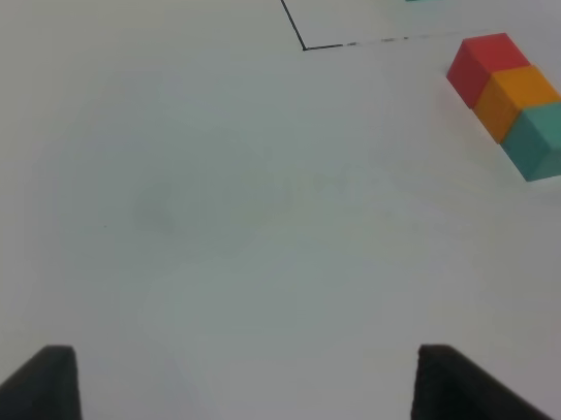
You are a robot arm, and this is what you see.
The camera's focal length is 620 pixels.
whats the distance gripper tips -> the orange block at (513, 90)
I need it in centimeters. 40.4 cm
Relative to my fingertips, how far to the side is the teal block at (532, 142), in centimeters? Right by 20.5 cm
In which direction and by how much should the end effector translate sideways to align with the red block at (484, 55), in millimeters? Right by 187 mm
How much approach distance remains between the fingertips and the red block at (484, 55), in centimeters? 38.4 cm
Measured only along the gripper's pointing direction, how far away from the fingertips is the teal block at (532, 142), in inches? 12.7 in
